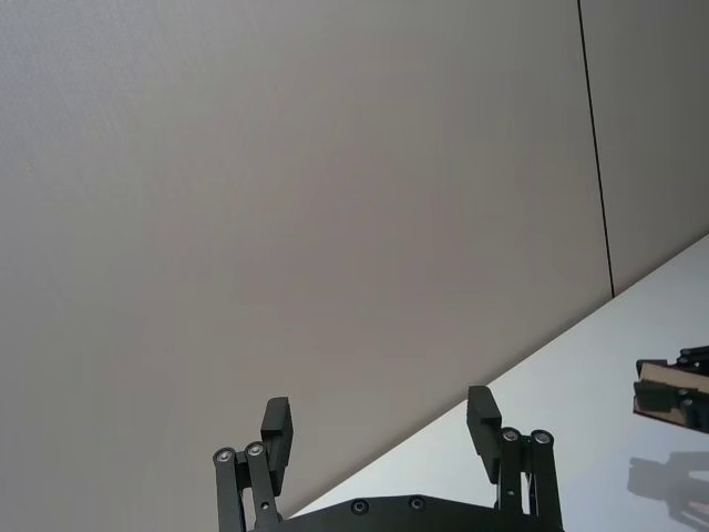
pixel (328, 406) depth beyond pixel (158, 409):
7.0 centimeters
camera range to pixel (648, 491):
34.0 centimeters
Euclidean distance pixel (328, 406) to pixel (314, 340):
7.4 centimeters
closer to camera (pixel (639, 67) vs pixel (314, 340)):
pixel (314, 340)
pixel (406, 101) observed depth:
42.6 centimeters
d(pixel (648, 491), pixel (158, 409)):
40.7 centimeters
